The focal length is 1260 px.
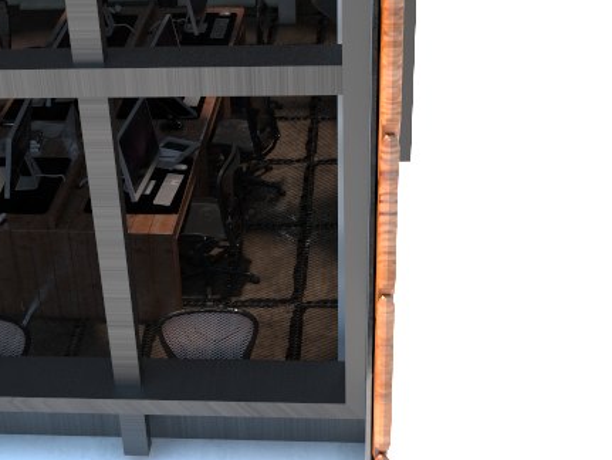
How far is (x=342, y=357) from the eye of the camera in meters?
3.22

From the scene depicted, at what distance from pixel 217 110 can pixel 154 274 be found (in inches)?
102

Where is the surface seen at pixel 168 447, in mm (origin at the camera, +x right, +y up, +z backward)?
(-335, -532, -3034)

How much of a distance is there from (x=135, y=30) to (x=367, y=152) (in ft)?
31.3

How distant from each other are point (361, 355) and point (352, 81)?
637 mm

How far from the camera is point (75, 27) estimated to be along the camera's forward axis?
241 cm

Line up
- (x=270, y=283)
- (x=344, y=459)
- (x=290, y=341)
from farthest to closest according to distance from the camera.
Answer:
(x=270, y=283) > (x=290, y=341) > (x=344, y=459)

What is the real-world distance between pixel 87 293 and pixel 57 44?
2.26 metres

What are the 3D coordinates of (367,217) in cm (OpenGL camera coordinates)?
(12, 2, -254)

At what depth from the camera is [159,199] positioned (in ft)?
29.3

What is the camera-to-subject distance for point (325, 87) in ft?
7.95

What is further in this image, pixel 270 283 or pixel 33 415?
pixel 270 283

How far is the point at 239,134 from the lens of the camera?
1043 cm

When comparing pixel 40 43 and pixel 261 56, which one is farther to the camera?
pixel 40 43

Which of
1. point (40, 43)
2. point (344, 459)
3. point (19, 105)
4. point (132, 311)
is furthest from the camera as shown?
point (40, 43)

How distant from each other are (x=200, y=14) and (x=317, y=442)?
8.87 m

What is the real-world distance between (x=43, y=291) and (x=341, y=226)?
20.4ft

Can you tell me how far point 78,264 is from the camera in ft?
28.8

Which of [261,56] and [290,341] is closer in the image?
[261,56]

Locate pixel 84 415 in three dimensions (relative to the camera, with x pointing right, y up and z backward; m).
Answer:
(-0.54, -0.45, -3.04)

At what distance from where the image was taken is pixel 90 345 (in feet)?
28.6

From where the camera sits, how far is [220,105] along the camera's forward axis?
10915mm

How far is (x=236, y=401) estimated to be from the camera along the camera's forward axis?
9.19ft
